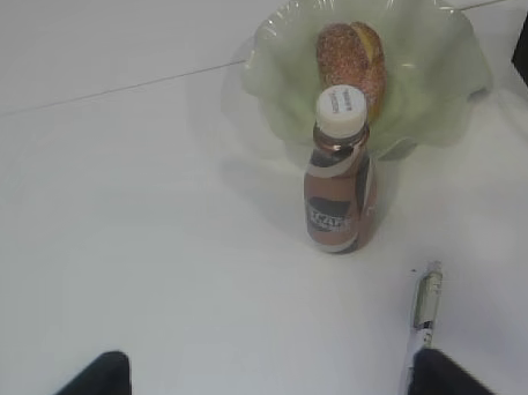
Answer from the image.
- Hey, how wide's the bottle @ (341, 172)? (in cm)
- 4.7 centimeters
